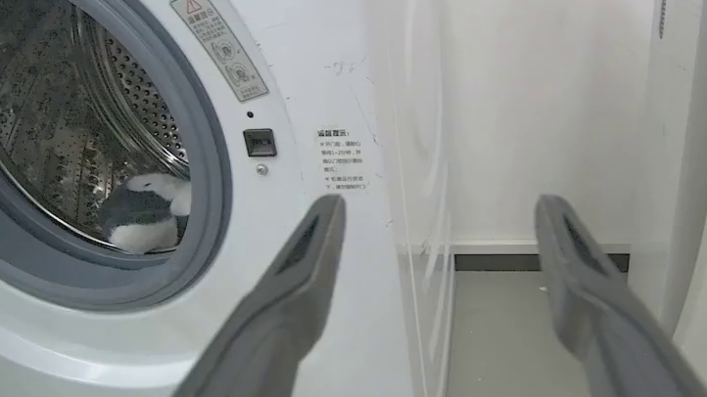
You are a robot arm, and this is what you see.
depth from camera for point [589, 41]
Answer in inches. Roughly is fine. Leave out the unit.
28
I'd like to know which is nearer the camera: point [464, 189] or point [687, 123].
point [687, 123]
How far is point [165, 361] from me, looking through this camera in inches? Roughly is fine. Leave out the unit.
21
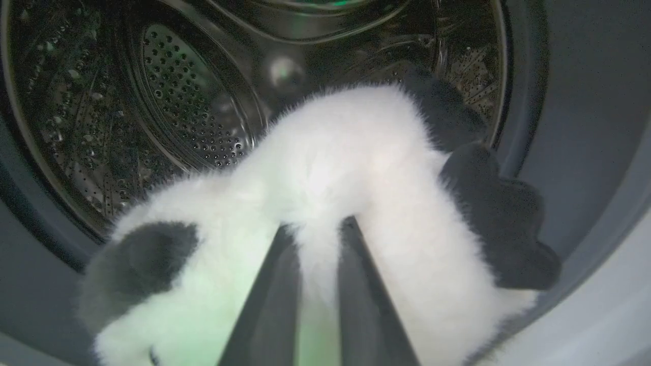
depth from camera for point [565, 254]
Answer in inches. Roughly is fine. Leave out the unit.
4
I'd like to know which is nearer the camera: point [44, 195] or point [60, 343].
point [60, 343]
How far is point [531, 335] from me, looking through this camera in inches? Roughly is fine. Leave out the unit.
6
